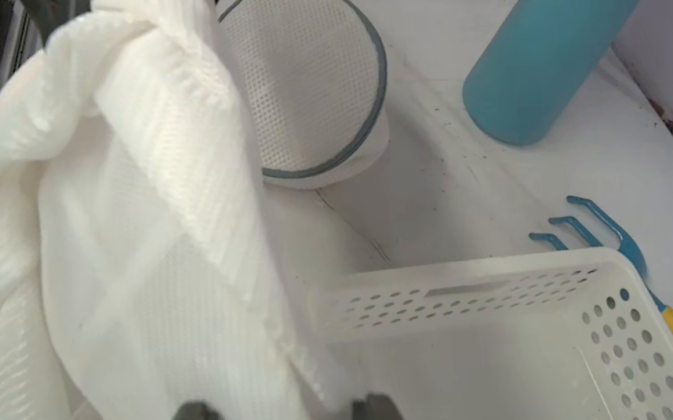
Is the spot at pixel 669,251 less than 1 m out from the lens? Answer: Yes.
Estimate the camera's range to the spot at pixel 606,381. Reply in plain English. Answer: The distance from the camera to the spot at pixel 606,381 is 45.9 cm.
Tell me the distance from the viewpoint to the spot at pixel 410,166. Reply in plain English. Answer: The range from the camera to the spot at pixel 410,166 is 53.8 cm.
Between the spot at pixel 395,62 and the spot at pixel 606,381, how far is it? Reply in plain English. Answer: Straight-line distance, the spot at pixel 606,381 to the spot at pixel 395,62: 35.0 cm.
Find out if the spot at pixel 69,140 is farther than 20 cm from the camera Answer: No.
